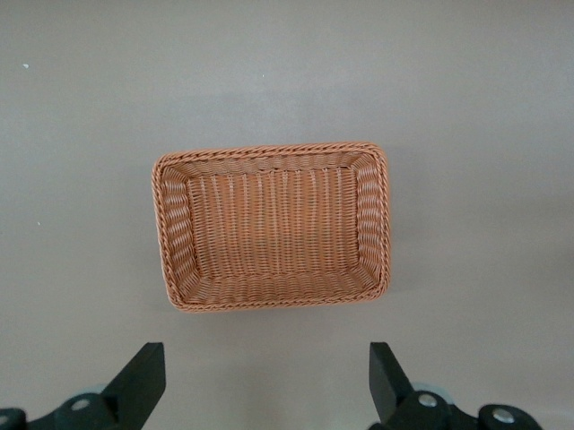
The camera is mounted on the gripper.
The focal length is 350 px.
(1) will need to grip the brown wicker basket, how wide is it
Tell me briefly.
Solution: Best guess: 23.7 cm.
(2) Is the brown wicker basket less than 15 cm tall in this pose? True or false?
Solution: true
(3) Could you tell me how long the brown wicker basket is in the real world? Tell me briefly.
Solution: 33.7 cm, roughly.
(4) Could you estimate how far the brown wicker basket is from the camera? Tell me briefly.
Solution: Roughly 57.3 cm from the viewpoint.
